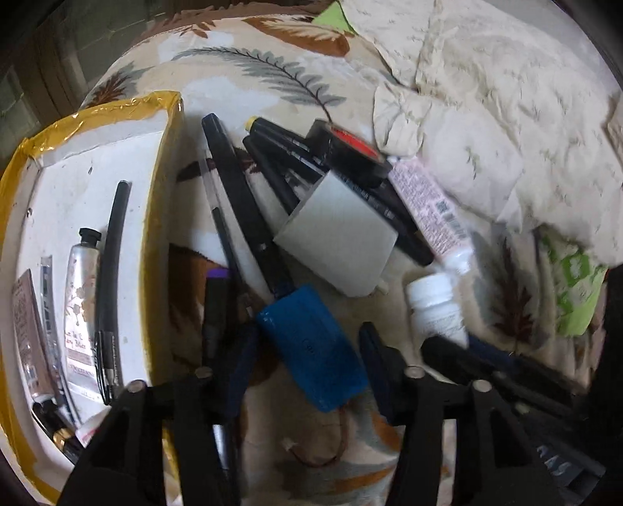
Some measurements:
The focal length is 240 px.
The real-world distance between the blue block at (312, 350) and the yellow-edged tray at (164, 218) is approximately 10 cm.
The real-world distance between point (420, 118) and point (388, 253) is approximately 12 cm.
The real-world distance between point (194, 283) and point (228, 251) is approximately 3 cm.
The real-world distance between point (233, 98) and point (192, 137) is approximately 6 cm.
